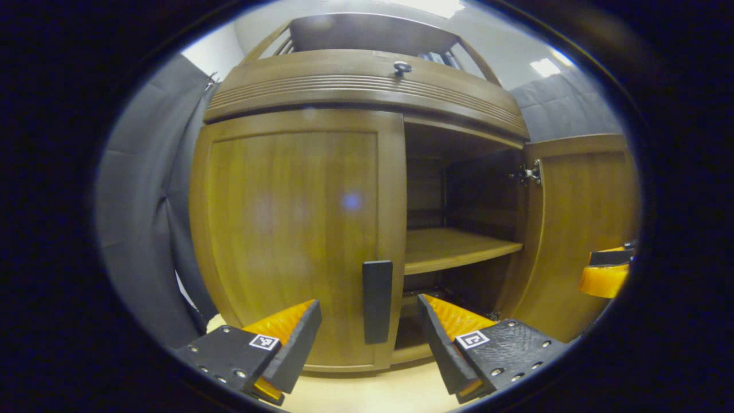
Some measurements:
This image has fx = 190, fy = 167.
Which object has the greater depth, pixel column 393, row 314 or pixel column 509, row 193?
pixel column 509, row 193

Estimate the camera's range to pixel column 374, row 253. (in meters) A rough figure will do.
0.21

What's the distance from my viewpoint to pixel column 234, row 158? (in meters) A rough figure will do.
0.18

